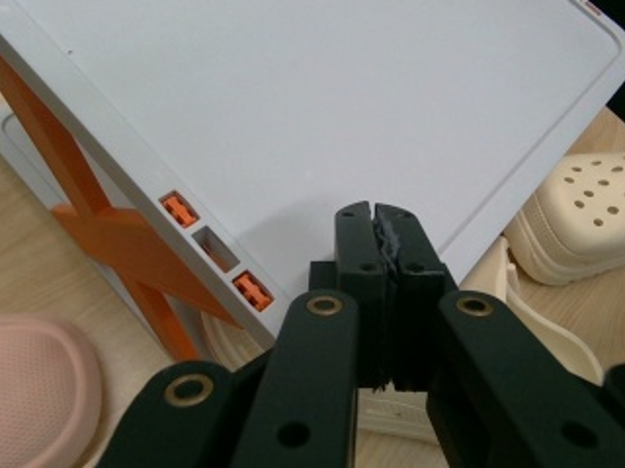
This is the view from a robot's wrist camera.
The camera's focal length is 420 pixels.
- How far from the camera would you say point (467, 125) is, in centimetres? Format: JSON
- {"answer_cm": 14.8}
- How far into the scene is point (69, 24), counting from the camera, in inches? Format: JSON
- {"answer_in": 4.7}
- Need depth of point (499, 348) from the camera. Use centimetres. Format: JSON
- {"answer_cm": 6.1}
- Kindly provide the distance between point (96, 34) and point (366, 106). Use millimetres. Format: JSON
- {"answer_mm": 81}
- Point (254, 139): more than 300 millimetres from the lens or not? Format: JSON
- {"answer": false}
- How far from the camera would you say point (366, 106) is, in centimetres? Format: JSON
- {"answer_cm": 13.8}
